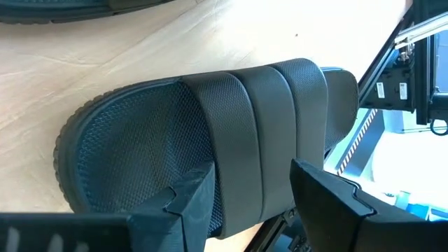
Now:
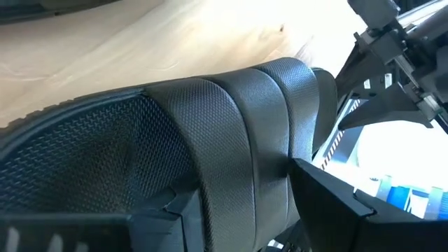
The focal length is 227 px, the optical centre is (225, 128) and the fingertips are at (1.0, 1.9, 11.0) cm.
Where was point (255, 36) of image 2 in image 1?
[272, 41]
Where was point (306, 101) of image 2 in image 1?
[313, 100]
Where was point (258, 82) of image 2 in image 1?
[271, 78]
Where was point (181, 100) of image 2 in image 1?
[207, 88]
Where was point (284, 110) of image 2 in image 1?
[291, 105]
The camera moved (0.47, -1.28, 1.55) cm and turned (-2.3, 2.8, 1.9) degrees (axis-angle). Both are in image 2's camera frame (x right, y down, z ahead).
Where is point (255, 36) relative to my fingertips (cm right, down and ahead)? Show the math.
In image 1: (272, 41)
Lens distortion: small
Corrected for the turn = (272, 41) rotated by (2.3, -2.8, -1.9) degrees = (258, 30)
Shift in y = 30 - 36 = -6 px, too small to triangulate
Estimated depth ≈ 17.7 cm
Right of the camera = (x - centre x) * depth / focal length = (255 - 225) * 17.7 / 227 = 2.3 cm
Down from the camera = (y - centre y) * depth / focal length = (36 - 128) * 17.7 / 227 = -7.2 cm
From the fingertips = (right, down, depth) - fingertips = (2.3, -7.2, 17.7) - (1.0, 1.9, 11.0) = (1.3, -9.1, 6.7) cm
Would closing now pinch that exact spot? no
